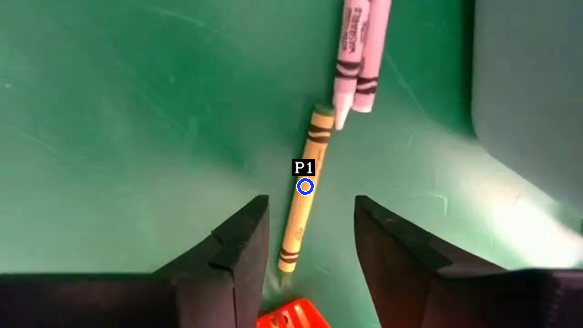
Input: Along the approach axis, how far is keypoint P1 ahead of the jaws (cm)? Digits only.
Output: 1.9
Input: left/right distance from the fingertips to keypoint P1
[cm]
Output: 0.3 left
